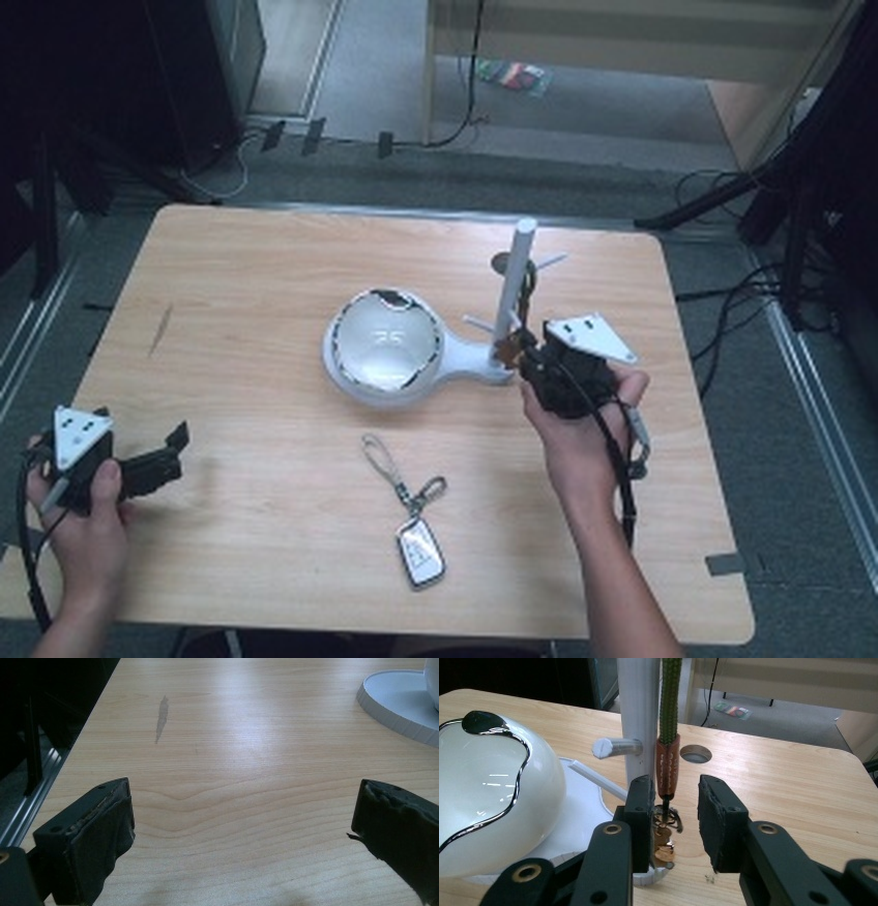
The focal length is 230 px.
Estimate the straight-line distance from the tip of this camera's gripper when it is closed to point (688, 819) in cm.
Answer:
15.3

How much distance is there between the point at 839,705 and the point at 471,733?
5.434 feet

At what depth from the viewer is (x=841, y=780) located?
0.32 m

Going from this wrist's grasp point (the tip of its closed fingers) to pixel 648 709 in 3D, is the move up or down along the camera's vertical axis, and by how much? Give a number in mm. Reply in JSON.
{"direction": "up", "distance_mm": 42}

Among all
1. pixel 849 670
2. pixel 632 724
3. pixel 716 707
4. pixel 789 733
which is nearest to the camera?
pixel 632 724

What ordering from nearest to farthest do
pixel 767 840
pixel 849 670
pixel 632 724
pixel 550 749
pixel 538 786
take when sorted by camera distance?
pixel 767 840 < pixel 632 724 < pixel 538 786 < pixel 550 749 < pixel 849 670

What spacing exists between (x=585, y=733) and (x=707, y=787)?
1.101 feet

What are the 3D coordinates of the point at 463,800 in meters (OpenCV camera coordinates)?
(-0.194, 0.018, 0.223)

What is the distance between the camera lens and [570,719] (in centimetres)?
41.9

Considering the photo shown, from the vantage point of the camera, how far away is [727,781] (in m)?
0.31

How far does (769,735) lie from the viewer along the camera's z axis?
1654 millimetres

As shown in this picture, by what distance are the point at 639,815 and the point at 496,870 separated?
0.16m

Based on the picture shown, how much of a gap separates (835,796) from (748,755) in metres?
0.12

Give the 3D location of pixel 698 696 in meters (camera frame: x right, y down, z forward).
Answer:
(0.299, -0.633, 1.668)

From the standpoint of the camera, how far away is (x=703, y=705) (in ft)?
5.94

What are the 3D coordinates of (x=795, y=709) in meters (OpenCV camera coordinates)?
(1.231, -0.651, 1.999)

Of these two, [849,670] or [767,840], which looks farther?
[849,670]

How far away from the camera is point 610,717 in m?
0.43

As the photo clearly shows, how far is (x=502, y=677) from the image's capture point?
3.886 feet

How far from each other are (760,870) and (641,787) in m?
0.05

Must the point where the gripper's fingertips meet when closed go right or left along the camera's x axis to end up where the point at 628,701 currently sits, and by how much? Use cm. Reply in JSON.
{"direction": "left", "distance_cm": 2.3}

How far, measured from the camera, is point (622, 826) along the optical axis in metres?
0.07

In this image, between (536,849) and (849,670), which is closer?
(536,849)

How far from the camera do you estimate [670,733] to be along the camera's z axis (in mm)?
109

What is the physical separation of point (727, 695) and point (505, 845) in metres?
2.30

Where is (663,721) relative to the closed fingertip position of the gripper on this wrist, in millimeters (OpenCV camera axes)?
(-6, -36, -2)
